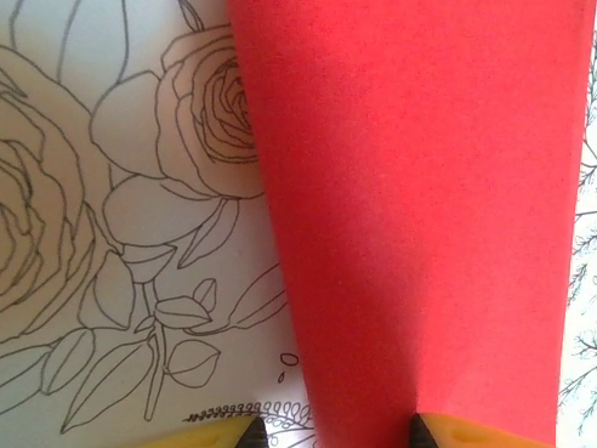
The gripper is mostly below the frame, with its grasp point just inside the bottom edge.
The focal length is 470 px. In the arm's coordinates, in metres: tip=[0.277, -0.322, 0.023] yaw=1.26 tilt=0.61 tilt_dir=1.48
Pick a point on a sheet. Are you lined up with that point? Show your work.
Sheet: pixel (420, 187)
Going straight down, the gripper lands at: (336, 433)
Offset right in the image ≈ 0.017 m
Offset up in the image ≈ 0.048 m
Image right, in the arm's axes = (cos(yaw), sin(yaw)) = (cos(1.26), sin(1.26)) = (0.306, 0.952)
Image up, in the arm's axes = (-sin(yaw), cos(yaw)) = (-0.952, 0.306)
Move = offset right × image right + offset up × image up = 0.017 × (0.306, 0.952) + 0.048 × (-0.952, 0.306) = (-0.040, 0.031) m
Target = tip + move = (0.277, -0.322) + (-0.040, 0.031) = (0.237, -0.291) m
Length of the move = √((-0.040)² + 0.031²) = 0.051 m
Lined up (within 0.02 m)? 0.051 ≥ 0.02, so no
